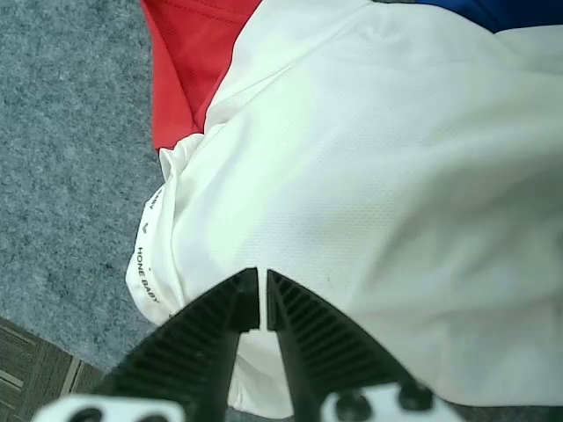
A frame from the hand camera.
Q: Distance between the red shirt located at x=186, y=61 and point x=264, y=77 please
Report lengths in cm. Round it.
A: 6
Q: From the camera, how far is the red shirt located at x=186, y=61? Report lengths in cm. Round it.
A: 23
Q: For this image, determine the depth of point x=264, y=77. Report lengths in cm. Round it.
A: 19
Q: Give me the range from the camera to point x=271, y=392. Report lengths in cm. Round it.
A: 20
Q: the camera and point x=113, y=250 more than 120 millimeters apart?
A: Yes
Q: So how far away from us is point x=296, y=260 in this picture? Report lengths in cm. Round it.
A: 15
